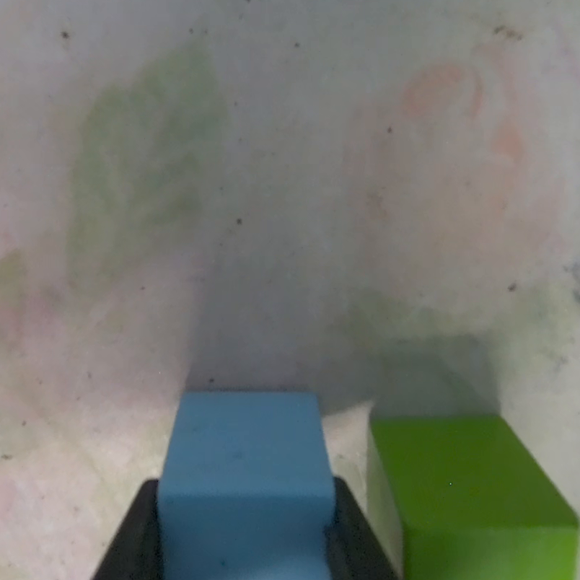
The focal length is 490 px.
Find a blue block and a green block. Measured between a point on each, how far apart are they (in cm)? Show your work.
Blue block: pixel (248, 500), depth ~ 8.1 cm
Green block: pixel (474, 521), depth ~ 8.4 cm
Offset in the image plane ~ 3.9 cm
Depth offset = 8.4 - 8.1 = 0.3 cm
Straight-line distance = sqrt(offset in the image plane**2 + depth offset**2) = sqrt(3.9**2 + 0.3**2) = 3.9 cm
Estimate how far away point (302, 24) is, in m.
0.093
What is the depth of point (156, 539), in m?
0.081
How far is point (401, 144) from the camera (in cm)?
9.7
